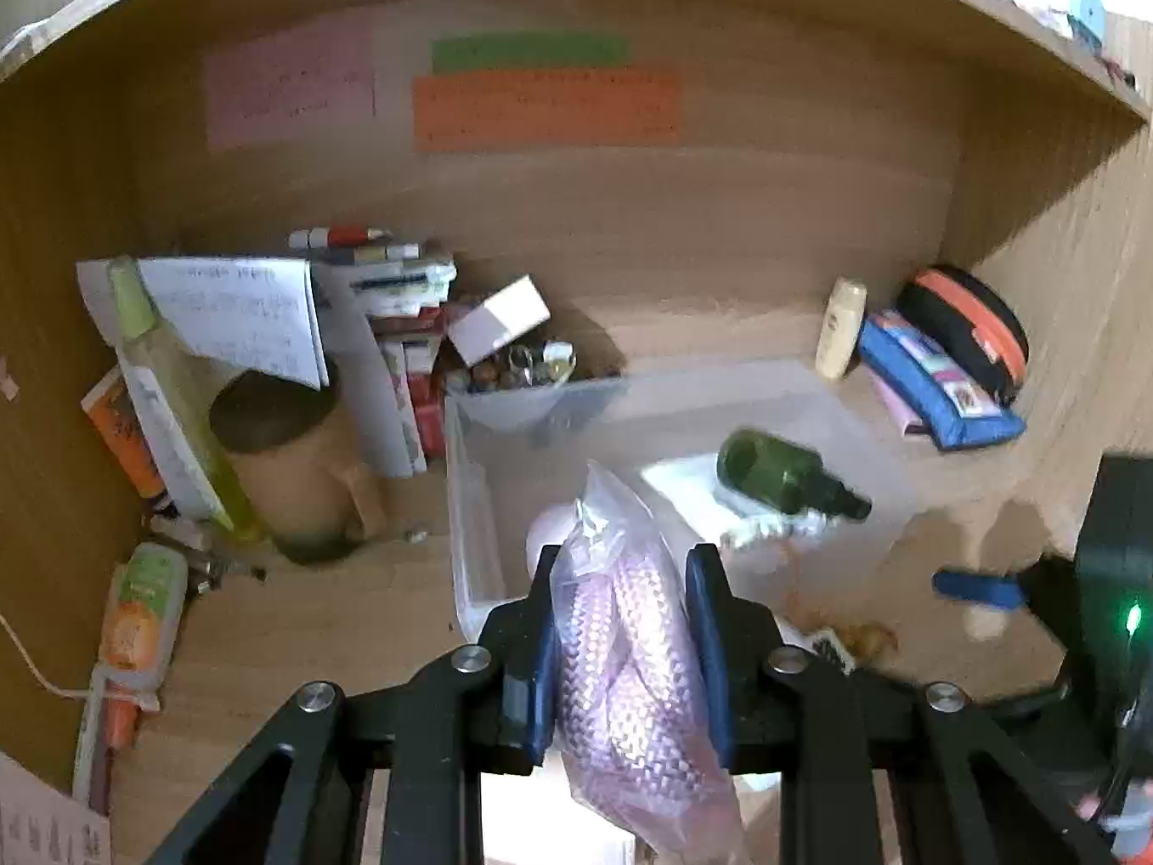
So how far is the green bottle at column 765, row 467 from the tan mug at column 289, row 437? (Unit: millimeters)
261
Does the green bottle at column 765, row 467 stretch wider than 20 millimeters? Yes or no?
Yes
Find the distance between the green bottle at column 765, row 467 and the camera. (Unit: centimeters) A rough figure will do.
28
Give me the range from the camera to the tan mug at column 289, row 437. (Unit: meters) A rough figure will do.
0.23
